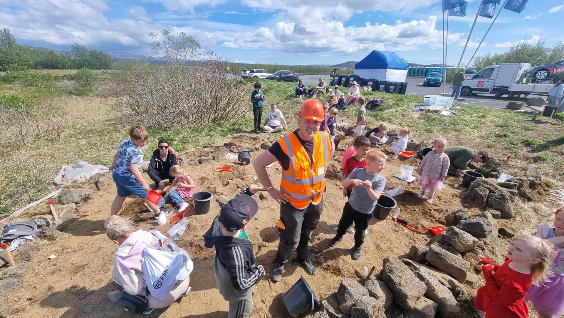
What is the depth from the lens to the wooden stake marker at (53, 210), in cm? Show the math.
Edges: (49, 200), (56, 220)
True size across the view ≈ 36.4 cm
Size in the image = √((56 − 49)² + (220 − 200)²) = 21 px
Focal length ≈ 230 px
Distance = focal length × true size / size in the image = 230 × 36.4 / 21 = 398.7 cm
